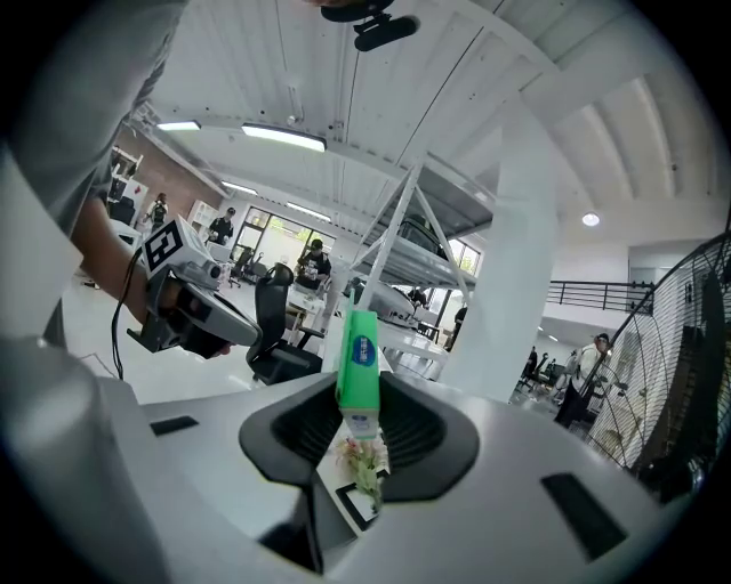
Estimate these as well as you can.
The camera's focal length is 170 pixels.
Estimate the true distance between the package at (356, 359) and the spot at pixel (296, 408).
4.2 cm.
For this image, determine the depth of the spot at pixel (313, 197).
374.9 cm.
Determine the distance from the spot at pixel (359, 399) to the spot at pixel (299, 181).
435.1 cm.
How far are the spot at pixel (217, 326) and the spot at pixel (313, 197) from each other?
438.3 cm.
If you measured from the camera, how much farther would the spot at pixel (299, 181) be than the spot at pixel (359, 399)?
325.9 cm.
Would you say the spot at pixel (296, 408) sits under 14 cm away from the camera? (Y/N)
Y.
Depth to the package at (356, 359), please.
9.3 cm.
Next, the distance between the spot at pixel (264, 399) and the spot at pixel (257, 266).
528.0 cm.
